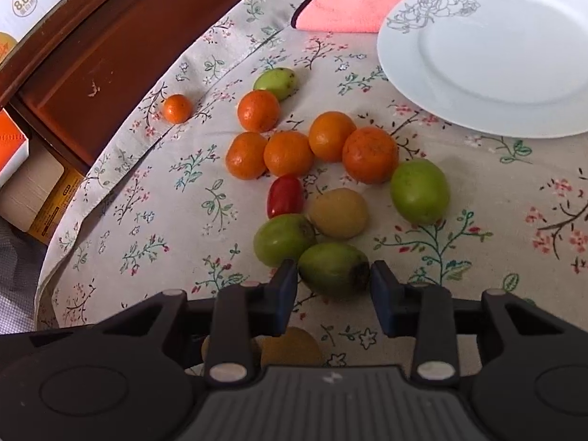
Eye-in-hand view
* **camera proximity the green fruit seen at (419, 182) vs the white plate:** The green fruit
* **width across the green fruit seen at (419, 182):** 1.1 inches
